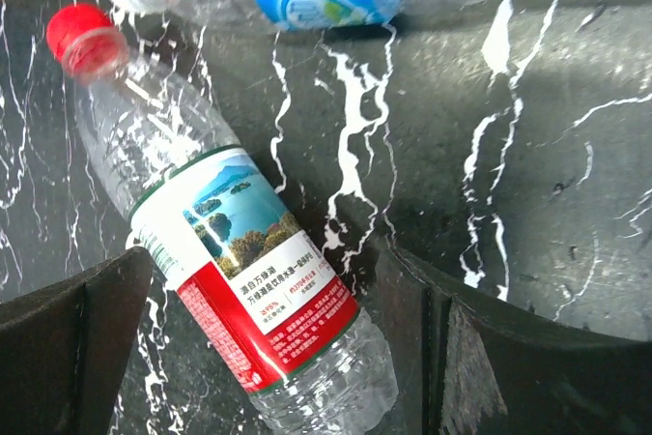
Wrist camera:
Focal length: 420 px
Operator: If the photo were rotated 180 degrees, which side would the red cap seen at (81, 18) end up on, left or right? Return JSON.
Robot: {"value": "right"}
Operator: In the camera's view, which direction should the gripper travel to reach the red cap seen at (81, 18), right or left? Return JSON.
Robot: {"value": "left"}
